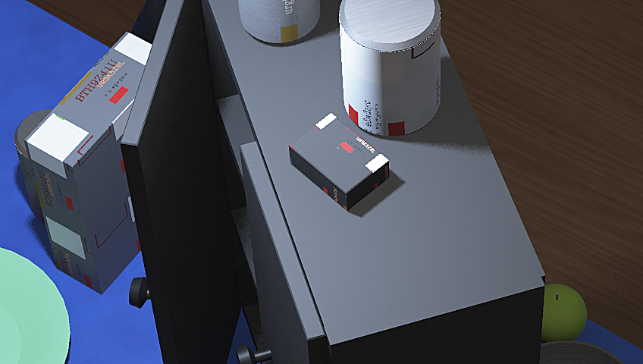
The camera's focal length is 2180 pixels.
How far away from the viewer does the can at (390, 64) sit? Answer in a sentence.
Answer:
That's 1.58 meters.
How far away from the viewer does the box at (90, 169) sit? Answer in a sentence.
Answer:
That's 2.06 meters.
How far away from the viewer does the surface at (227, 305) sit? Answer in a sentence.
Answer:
That's 2.11 meters.
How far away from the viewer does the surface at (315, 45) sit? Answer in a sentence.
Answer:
That's 1.71 meters.
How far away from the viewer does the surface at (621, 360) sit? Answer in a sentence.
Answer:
That's 2.13 meters.
